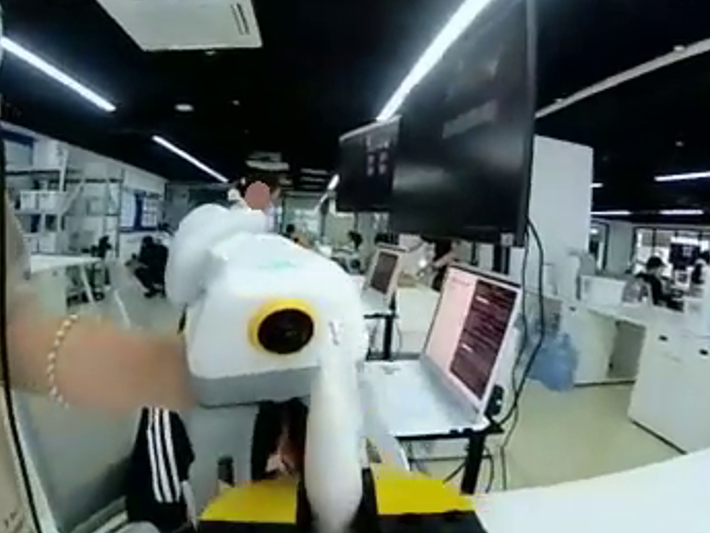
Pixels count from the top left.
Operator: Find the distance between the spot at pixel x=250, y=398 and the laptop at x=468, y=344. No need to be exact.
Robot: Just about 65 cm.
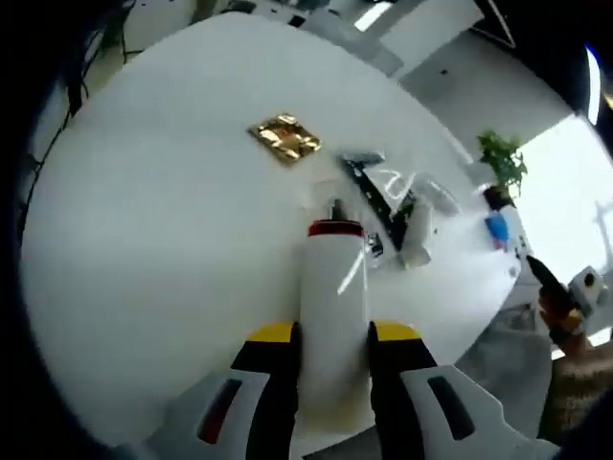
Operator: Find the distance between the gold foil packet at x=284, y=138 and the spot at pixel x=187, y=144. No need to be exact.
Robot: Just about 10 cm.
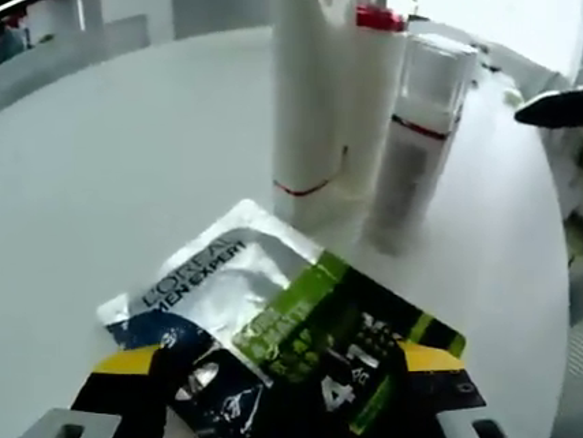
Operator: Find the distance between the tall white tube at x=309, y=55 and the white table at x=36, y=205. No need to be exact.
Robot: Just about 25 cm.
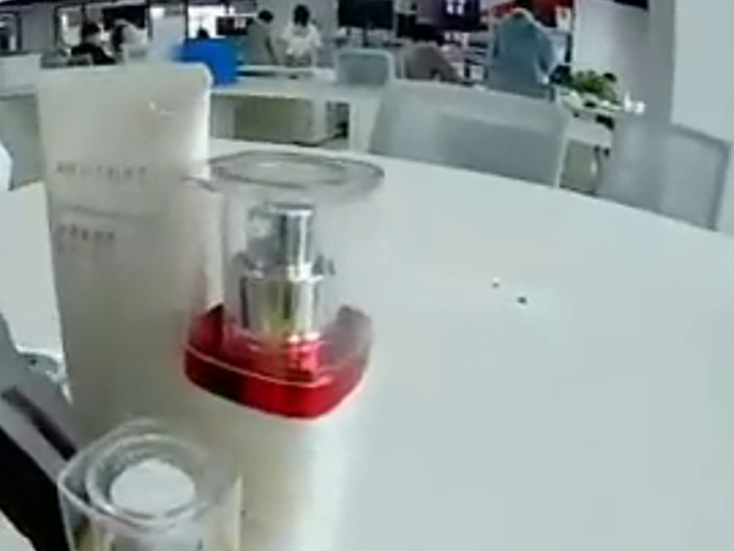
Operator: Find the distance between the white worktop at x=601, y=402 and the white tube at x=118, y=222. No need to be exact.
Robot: Just about 33 cm.
